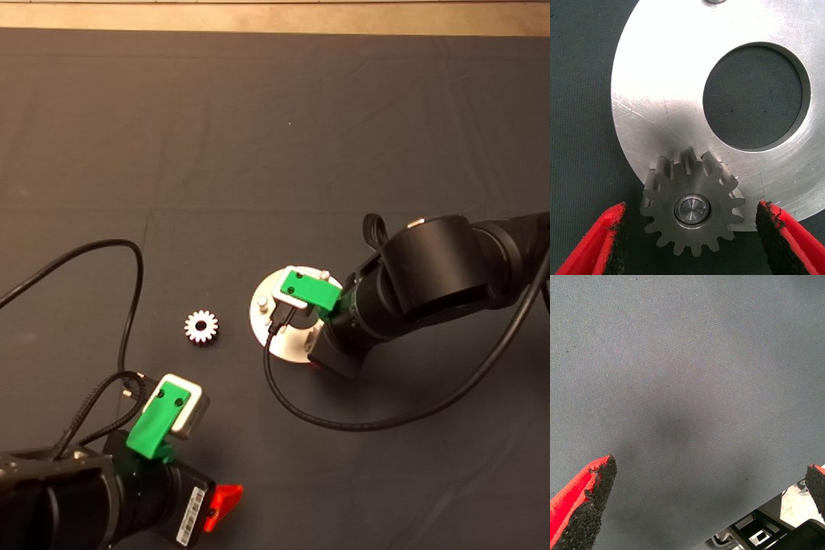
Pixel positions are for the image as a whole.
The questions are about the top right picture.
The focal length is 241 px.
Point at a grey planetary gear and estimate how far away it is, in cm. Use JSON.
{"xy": [691, 207], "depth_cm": 9.4}
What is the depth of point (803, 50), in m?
0.107
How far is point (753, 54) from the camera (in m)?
0.112
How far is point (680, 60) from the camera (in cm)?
10.7
